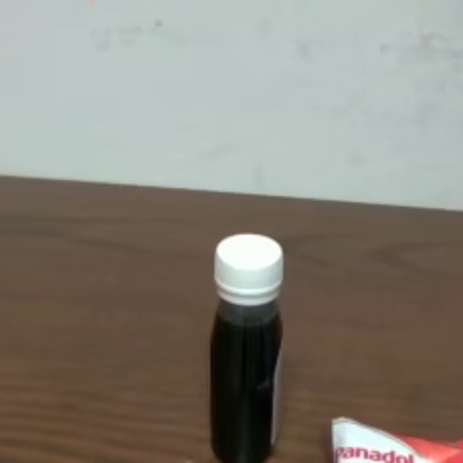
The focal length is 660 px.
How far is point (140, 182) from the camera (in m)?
0.598
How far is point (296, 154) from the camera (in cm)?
57.9
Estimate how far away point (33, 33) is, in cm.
52.9
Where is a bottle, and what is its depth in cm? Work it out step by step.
Position in the image: (249, 255)
Edge pixels: (211, 350), (280, 350)
Size in the image = 280 - 211 = 69 px
Actual size: about 3.1 cm
Distance from the camera = focal length * actual size / size in the image = 660 * 3.1 / 69 = 29.7 cm
